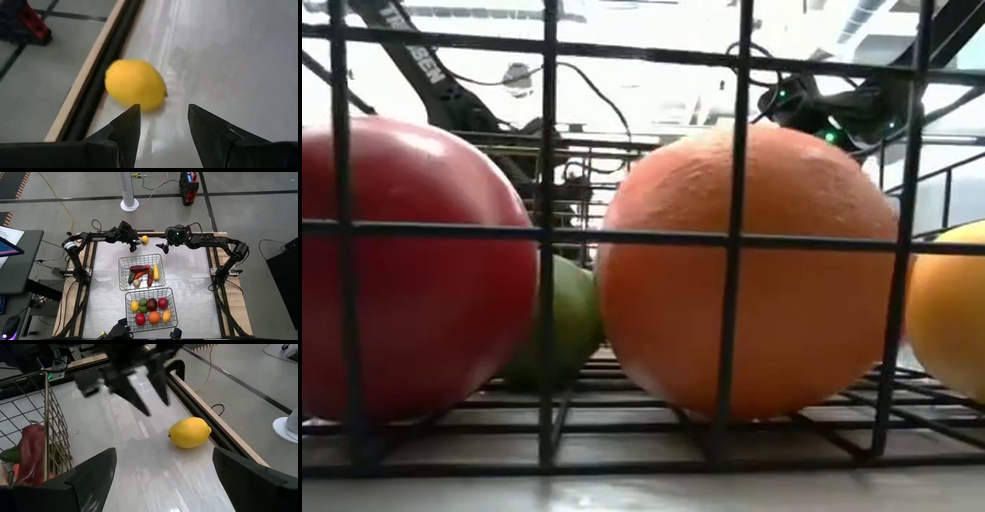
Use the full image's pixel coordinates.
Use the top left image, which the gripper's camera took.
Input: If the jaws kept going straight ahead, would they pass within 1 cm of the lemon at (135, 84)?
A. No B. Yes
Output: A
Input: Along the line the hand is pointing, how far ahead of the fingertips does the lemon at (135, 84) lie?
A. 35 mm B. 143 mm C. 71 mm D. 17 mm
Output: A
